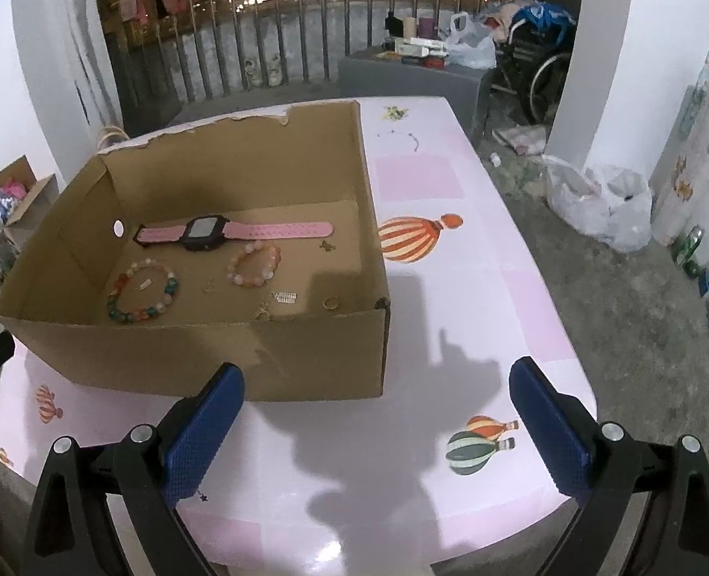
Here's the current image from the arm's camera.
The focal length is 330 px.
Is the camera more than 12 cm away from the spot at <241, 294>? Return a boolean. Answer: True
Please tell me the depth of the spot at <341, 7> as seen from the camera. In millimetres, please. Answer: 1536 mm
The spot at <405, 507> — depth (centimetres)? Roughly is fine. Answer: 17 cm
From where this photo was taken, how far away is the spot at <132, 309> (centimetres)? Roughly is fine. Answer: 27 cm
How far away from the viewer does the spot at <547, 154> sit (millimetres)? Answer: 1173 mm
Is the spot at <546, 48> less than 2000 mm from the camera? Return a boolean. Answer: True
